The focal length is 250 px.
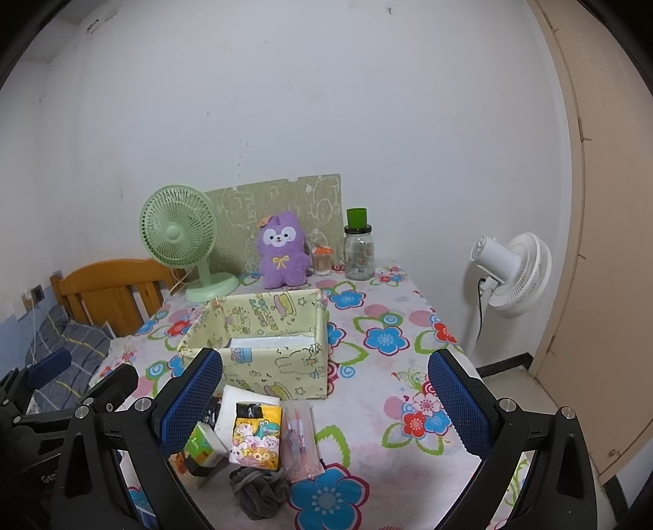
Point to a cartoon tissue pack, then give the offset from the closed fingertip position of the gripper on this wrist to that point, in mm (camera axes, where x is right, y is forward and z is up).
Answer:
(257,436), offset (-71, 87, -126)

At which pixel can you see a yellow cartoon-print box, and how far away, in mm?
[269, 358], 282 mm

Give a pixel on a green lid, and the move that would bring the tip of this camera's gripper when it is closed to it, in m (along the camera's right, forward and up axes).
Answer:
[356, 218], offset (0.080, 0.487, 0.191)

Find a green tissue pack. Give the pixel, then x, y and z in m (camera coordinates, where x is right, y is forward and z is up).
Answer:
(202, 444), at (-0.130, 0.202, -0.177)

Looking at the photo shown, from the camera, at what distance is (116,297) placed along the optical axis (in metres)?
0.787

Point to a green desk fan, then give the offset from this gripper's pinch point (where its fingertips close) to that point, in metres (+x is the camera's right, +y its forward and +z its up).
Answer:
(180, 241), offset (-0.346, 0.397, 0.129)

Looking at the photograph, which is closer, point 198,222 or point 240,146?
point 198,222

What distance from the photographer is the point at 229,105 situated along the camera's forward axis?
0.590 metres

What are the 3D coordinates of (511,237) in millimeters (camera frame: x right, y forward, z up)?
(735, 776, 167)

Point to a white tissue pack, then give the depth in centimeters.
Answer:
(230,422), 24.5 centimeters

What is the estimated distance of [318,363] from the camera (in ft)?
0.950

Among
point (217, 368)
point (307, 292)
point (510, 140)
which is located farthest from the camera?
point (510, 140)

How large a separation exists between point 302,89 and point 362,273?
57.7 centimetres

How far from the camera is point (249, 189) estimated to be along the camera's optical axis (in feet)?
2.311

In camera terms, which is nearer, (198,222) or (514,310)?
(198,222)

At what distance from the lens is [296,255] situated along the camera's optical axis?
0.667 metres

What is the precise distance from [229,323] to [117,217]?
2.409 feet

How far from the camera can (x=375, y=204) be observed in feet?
2.408

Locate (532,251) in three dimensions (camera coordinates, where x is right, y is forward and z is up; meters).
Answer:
(0.617, 0.554, 0.083)

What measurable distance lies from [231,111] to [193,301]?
0.582 m

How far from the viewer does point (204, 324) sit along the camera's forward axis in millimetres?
364

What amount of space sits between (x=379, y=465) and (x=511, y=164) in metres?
1.003

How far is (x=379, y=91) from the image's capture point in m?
0.590
